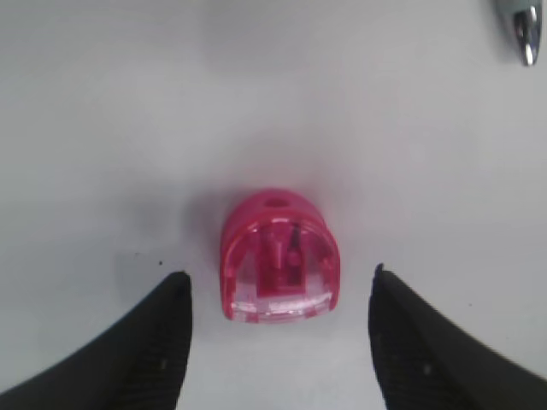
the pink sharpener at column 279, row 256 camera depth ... 12.0 cm
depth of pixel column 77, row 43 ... 11.1 cm
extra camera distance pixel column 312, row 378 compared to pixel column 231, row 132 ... 3.7 cm
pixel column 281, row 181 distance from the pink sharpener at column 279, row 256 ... 2.4 cm
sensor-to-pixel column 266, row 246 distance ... 11.9 cm
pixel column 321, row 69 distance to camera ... 12.0 cm
